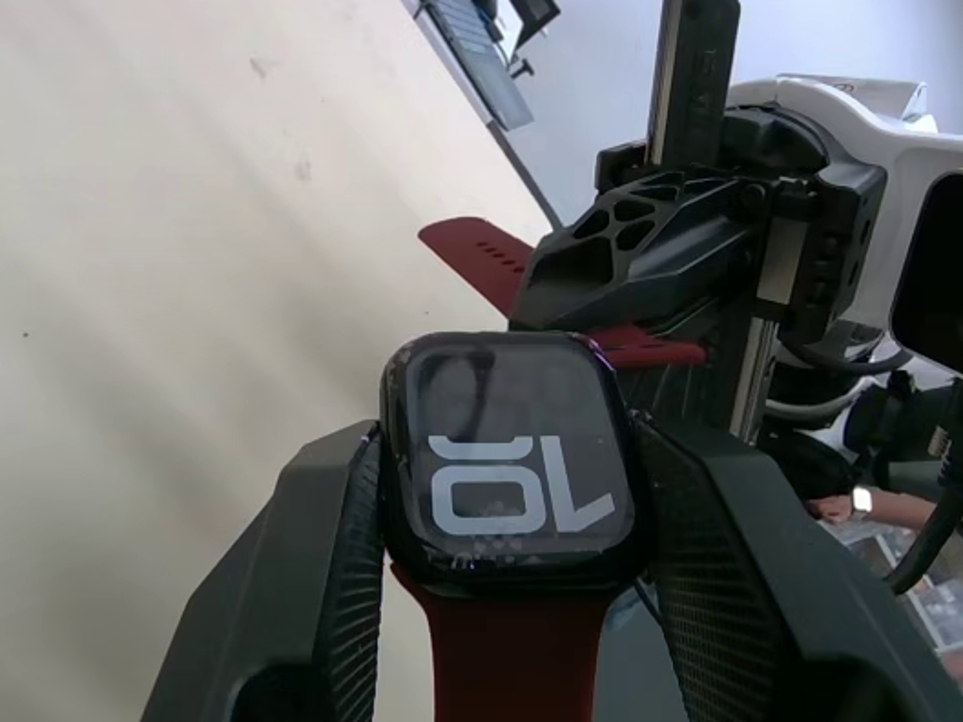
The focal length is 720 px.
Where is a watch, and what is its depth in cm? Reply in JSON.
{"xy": [517, 498], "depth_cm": 8.7}
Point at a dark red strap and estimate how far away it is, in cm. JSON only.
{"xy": [491, 259], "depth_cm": 14.4}
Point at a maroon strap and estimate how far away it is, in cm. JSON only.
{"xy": [513, 660], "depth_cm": 8.6}
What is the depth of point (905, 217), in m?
0.15
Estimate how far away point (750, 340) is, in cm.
15.1
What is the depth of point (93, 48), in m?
0.22
